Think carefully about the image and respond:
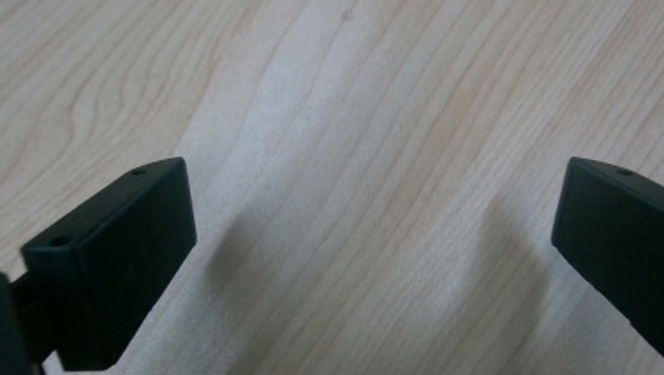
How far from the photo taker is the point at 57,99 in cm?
12.5

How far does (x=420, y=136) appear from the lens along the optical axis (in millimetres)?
114

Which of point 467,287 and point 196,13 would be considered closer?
point 467,287

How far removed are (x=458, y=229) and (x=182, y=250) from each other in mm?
70

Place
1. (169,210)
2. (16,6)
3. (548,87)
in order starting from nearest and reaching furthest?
(169,210) → (548,87) → (16,6)

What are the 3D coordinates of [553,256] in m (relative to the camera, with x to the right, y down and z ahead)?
(0.060, 0.019, 0.101)

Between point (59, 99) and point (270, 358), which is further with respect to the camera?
point (59, 99)

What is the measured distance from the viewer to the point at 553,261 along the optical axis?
0.100m

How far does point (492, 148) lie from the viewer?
112 mm

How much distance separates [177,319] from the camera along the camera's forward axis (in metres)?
0.102

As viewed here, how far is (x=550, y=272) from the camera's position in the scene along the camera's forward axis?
100 mm

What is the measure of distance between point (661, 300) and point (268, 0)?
0.135 metres

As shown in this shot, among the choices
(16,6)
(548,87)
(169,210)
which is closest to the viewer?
(169,210)

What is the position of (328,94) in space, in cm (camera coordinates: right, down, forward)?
(-0.1, -2.9, 12.0)

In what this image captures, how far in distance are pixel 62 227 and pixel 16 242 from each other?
69 mm

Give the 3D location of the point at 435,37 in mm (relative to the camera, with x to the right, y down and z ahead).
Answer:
(35, -50, 125)

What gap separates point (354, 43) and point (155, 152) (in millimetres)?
72

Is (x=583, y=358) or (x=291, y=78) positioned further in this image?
(x=291, y=78)

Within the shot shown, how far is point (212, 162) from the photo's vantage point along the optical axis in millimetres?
115

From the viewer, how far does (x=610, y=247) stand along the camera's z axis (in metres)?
0.072

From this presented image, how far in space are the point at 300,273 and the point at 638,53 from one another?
0.130 m

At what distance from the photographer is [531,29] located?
12.5 centimetres
